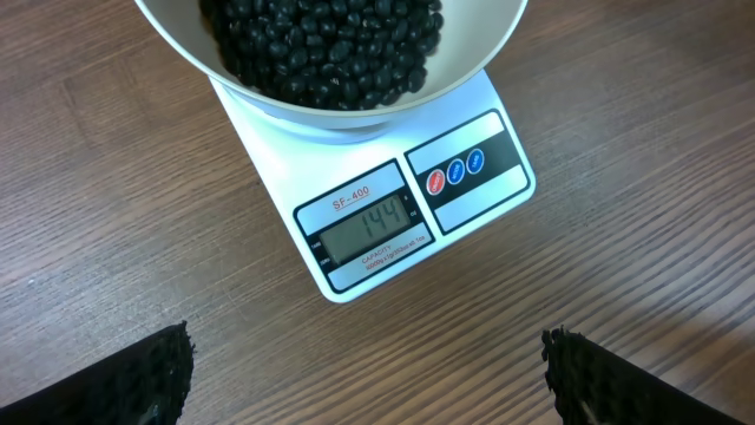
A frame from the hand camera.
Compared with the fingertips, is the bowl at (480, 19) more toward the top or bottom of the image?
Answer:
top
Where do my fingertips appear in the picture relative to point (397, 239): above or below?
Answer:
below
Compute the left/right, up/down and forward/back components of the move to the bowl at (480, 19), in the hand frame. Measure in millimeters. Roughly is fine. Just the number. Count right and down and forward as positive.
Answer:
[+50, -75, +137]
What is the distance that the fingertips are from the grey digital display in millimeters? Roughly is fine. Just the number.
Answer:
133
